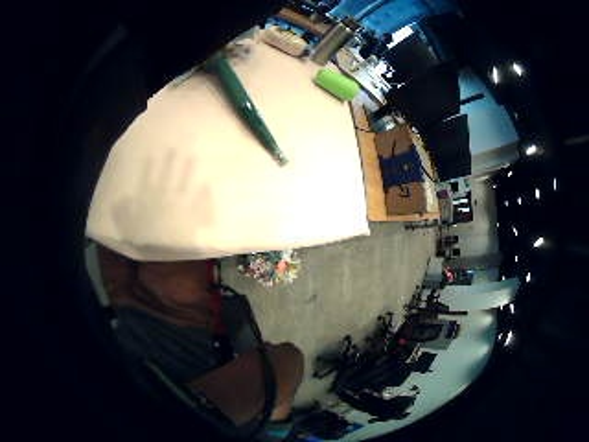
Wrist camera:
Going straight from the surface at x=345, y=266 to the surface at x=212, y=297 covers one hundred twenty-eight centimetres.
From the look of it, the surface at x=363, y=192 is forty-three centimetres from the camera.
From the viewpoint of this photo, the surface at x=328, y=111 is thirty-eight centimetres away.
The difference in camera distance, the surface at x=391, y=242 minus the surface at x=256, y=179, is one hundred fifty-three centimetres.
The surface at x=212, y=297 has a depth from the camera of thirty-nine centimetres.
The Euclidean distance from the surface at x=311, y=266 to the surface at x=256, y=179 measures one hundred ten centimetres.
Seen from the camera, the surface at x=311, y=266 lies at a depth of one hundred seventeen centimetres.
The surface at x=345, y=266 lies at roughly one hundred thirty-five centimetres from the camera.
